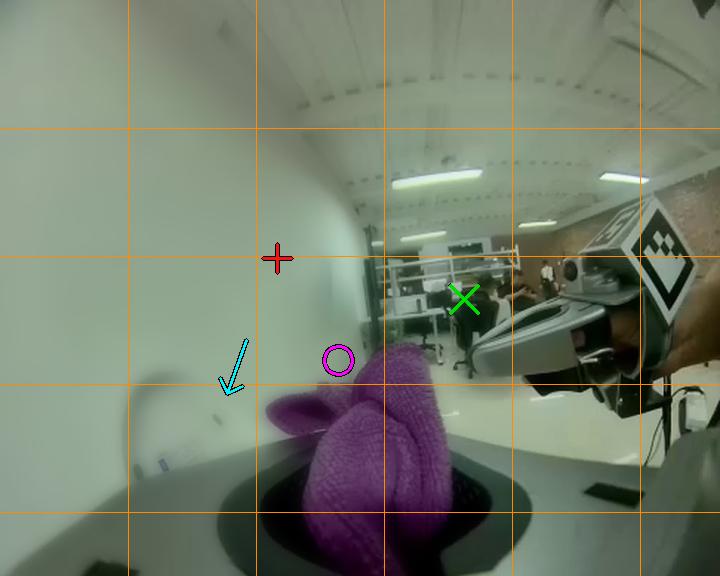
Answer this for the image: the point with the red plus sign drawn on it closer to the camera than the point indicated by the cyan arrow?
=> No.
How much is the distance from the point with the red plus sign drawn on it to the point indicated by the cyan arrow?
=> 0.84 m.
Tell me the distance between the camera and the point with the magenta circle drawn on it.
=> 2.03 m.
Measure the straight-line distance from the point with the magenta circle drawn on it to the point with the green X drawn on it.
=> 1.42 m.
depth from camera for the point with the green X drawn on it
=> 2.18 m.
